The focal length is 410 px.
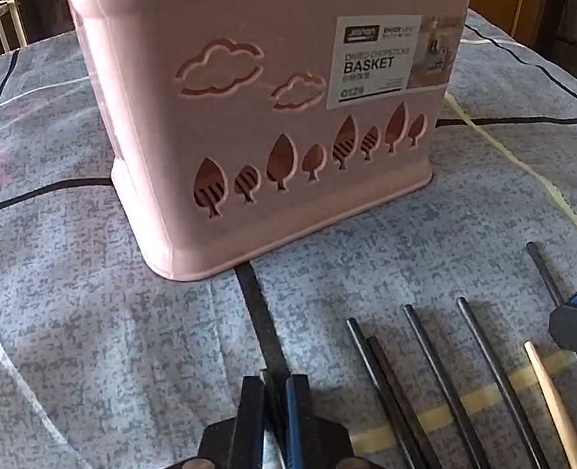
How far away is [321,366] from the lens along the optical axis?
12.7 centimetres

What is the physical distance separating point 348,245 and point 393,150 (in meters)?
0.05

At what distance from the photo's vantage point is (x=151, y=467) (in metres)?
0.10

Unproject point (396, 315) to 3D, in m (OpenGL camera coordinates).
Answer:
(0.039, -0.029, -0.142)

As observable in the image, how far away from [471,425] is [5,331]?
0.563ft

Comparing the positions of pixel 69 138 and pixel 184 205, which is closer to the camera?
pixel 184 205

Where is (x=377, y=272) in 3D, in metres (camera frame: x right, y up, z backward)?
(0.034, -0.014, -0.154)

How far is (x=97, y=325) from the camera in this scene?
0.13 metres

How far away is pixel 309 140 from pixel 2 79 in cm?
34.1

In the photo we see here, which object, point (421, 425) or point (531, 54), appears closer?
point (421, 425)

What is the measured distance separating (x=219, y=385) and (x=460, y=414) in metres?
0.08

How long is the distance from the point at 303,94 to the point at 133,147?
0.181 ft

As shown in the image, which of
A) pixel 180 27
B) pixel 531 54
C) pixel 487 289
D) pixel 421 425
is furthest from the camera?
pixel 531 54

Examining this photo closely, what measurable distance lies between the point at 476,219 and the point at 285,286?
9.6 centimetres

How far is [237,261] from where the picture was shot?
0.16 meters

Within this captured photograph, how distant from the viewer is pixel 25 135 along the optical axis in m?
0.22

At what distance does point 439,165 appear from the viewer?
0.670 feet

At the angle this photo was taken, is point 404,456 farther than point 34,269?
No

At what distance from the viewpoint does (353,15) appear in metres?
0.11

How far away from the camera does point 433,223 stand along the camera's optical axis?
6.81 inches

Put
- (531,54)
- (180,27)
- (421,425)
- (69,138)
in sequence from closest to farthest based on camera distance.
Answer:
(180,27) → (421,425) → (69,138) → (531,54)

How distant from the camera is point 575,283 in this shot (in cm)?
15.2

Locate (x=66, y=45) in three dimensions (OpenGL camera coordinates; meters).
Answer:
(-0.217, 0.196, -0.337)
